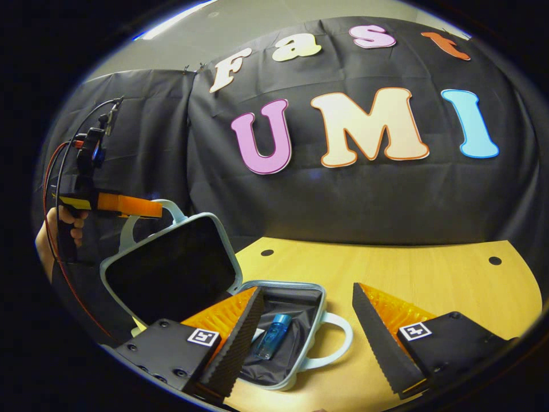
Q: is the point at (265,270) more distant from the lens than the blue bottle at (273,335)
(1) No
(2) Yes
A: (2)
Q: How far off is the point at (305,251) from whoever took this picture?
(1) 28 inches
(2) 12 inches
(3) 8 inches
(4) 18 inches
A: (1)
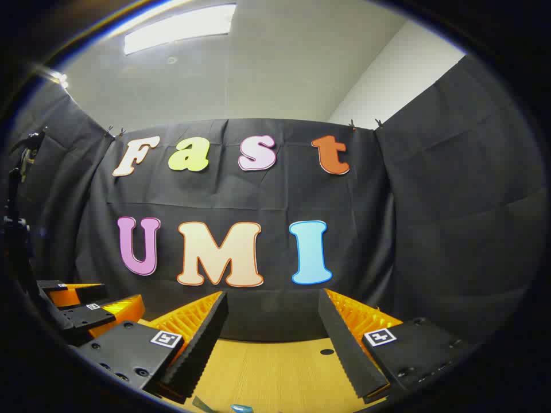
Q: is the point at (252,103) more distant from the lens than the point at (395,156)
(1) No
(2) Yes
A: (2)
Q: How far off is the point at (173,172) from whoever took this picture?
(1) 35 inches
(2) 71 inches
A: (1)
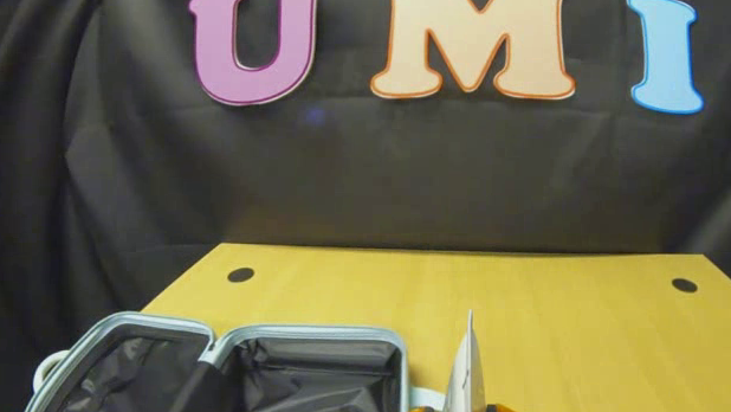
Q: is the point at (297,274) more distant from the lens than the soft squeeze tube at (463,409)
(1) Yes
(2) No
A: (1)
Q: How far off is the point at (264,341) from whoever took this picture?
(1) 9 inches
(2) 16 inches
A: (2)
